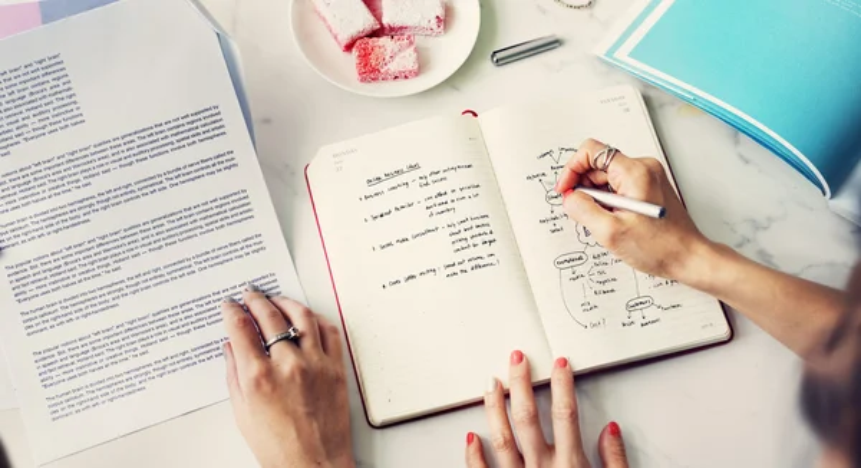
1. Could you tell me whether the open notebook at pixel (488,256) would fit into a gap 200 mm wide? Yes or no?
no
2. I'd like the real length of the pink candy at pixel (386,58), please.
It's about 50 mm long.
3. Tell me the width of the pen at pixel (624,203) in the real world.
Looks like 9 mm.
